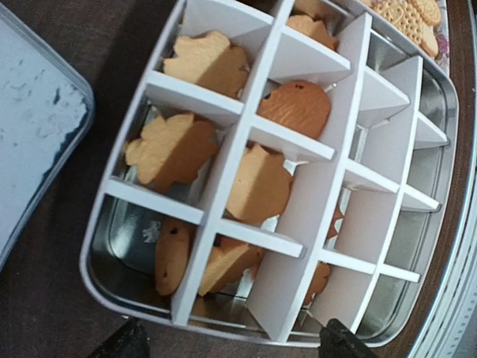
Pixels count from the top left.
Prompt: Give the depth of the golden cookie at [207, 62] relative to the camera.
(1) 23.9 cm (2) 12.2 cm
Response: 2

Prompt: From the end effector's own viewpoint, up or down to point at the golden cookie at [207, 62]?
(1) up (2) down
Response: 1

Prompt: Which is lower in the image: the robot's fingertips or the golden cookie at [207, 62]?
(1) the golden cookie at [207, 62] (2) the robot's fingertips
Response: 2

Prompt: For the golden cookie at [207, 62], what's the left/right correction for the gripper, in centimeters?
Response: Left 1.4 cm

